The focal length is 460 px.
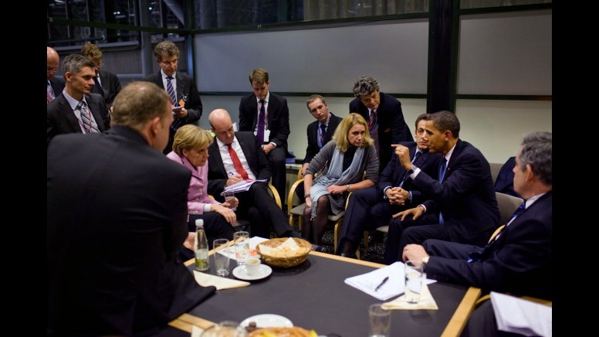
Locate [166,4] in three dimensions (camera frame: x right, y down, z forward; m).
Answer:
(-1.78, -2.19, 6.14)

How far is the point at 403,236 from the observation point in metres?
3.26

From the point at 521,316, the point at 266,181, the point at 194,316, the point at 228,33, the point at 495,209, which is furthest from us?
the point at 228,33

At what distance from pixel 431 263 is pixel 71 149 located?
5.18 feet

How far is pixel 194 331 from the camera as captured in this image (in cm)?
163

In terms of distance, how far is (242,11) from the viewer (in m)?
5.77

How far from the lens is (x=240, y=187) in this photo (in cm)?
378

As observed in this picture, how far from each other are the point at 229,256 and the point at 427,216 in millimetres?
1637

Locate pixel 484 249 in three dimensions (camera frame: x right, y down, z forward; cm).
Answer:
(86, 38, 214)

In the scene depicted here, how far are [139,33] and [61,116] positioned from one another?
3.02m

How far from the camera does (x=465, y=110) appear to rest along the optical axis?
462 centimetres

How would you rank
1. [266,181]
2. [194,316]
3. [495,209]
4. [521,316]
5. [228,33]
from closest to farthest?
[521,316] < [194,316] < [495,209] < [266,181] < [228,33]

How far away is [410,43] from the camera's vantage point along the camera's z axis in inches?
187

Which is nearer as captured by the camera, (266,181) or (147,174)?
(147,174)

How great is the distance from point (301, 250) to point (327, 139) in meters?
2.45

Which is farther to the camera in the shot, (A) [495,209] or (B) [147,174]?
(A) [495,209]

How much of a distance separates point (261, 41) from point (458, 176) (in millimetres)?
3387

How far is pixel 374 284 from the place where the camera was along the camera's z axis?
205 centimetres

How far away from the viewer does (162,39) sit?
6.08 meters

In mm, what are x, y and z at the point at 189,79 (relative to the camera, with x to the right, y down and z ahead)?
(-1132, -910, 4738)

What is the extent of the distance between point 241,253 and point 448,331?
105 cm

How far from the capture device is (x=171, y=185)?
5.28ft

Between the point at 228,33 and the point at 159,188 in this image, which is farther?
the point at 228,33
